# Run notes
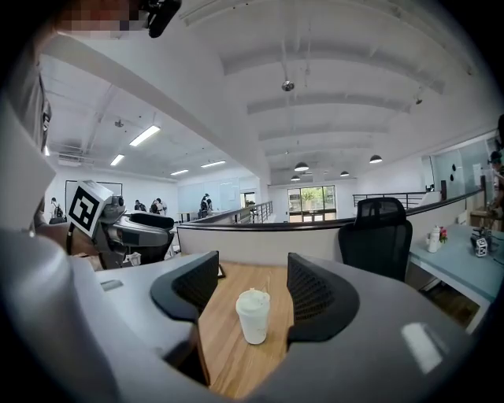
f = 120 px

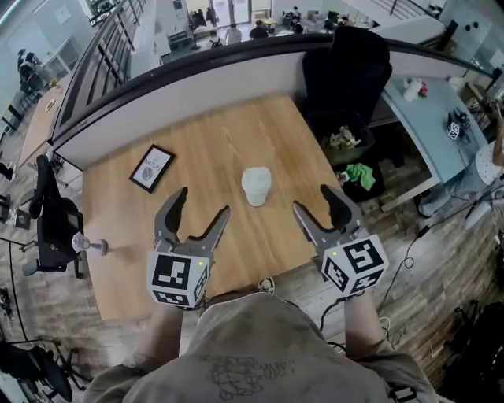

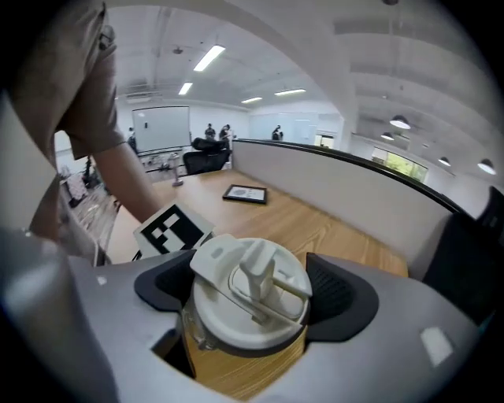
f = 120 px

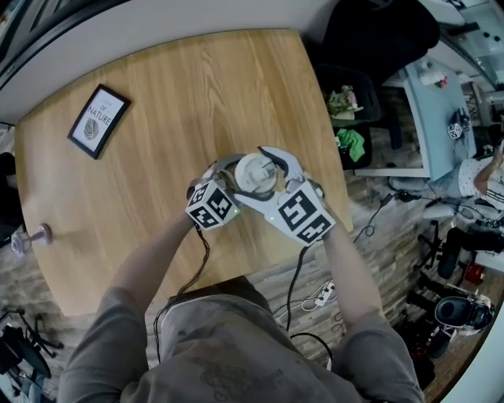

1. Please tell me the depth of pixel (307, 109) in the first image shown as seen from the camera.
2.98 m.
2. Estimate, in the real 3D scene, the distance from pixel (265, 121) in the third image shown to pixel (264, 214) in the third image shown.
6.72 m.
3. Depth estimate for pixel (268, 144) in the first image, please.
4.99 m.
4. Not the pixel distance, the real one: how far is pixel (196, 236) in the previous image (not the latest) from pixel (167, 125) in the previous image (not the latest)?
2.88 m.
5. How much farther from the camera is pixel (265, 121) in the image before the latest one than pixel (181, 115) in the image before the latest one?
3.72 m.
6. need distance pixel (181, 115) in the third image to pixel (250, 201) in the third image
2.70 m.
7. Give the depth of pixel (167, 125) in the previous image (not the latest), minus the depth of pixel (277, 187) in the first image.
-4.75 m.
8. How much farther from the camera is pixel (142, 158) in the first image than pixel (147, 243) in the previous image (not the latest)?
4.22 m.
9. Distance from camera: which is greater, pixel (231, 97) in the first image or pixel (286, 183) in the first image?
Pixel (286, 183) in the first image.
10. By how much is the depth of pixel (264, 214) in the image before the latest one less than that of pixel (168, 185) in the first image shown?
5.41 m.
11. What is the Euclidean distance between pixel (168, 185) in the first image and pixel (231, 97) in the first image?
5.83 m.
